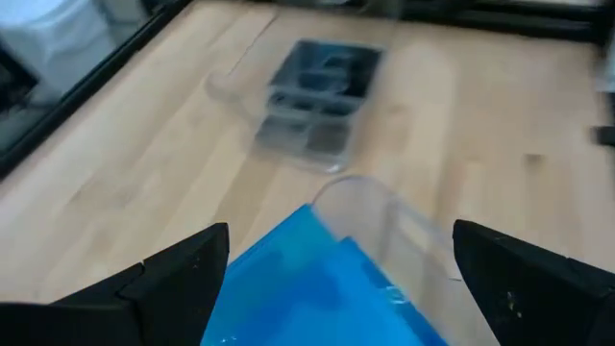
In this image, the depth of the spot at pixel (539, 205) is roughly 34.1 centimetres.
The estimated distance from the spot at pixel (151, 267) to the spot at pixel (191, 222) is 30.8 centimetres.
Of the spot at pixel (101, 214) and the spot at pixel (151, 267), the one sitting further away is the spot at pixel (101, 214).
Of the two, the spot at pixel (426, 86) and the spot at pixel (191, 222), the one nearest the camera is the spot at pixel (191, 222).
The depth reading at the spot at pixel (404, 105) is 43.8 centimetres.
